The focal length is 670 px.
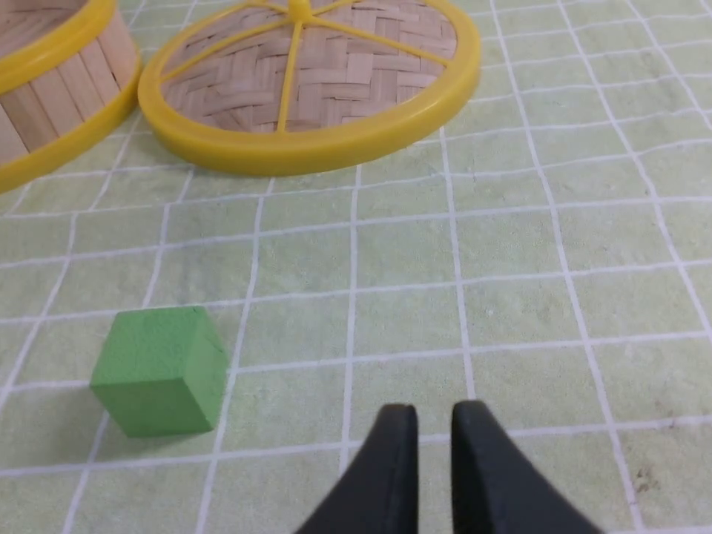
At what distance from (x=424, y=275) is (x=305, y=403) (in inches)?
3.23

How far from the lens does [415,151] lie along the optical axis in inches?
14.93

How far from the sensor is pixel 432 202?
34.1 centimetres

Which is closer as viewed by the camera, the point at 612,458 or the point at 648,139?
the point at 612,458

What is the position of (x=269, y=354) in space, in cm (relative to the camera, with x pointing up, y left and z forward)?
(-3.7, 3.6, 28.6)

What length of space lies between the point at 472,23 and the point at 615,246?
21.7 centimetres

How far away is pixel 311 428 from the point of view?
0.838 feet

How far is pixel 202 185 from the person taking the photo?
0.38 m

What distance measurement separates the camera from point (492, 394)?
0.830 feet

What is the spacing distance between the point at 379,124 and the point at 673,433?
0.22 m

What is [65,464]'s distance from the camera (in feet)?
0.86

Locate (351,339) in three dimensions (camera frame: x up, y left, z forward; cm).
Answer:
(-3.1, 0.2, 28.4)

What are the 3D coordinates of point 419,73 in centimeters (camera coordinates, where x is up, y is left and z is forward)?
(11.5, -3.8, 40.3)

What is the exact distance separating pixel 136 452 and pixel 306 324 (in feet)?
0.27

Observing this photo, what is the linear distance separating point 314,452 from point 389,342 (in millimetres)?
57

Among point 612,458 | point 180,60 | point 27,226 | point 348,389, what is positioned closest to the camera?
point 612,458

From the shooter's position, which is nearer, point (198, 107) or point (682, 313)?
point (682, 313)

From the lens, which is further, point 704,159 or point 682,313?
point 704,159

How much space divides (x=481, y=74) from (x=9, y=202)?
29.2cm

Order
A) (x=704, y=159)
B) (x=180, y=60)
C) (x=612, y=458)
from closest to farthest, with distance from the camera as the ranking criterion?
(x=612, y=458) → (x=704, y=159) → (x=180, y=60)

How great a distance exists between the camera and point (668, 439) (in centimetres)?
22.8

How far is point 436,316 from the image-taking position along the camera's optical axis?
0.938 ft

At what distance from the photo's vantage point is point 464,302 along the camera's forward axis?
0.949 ft
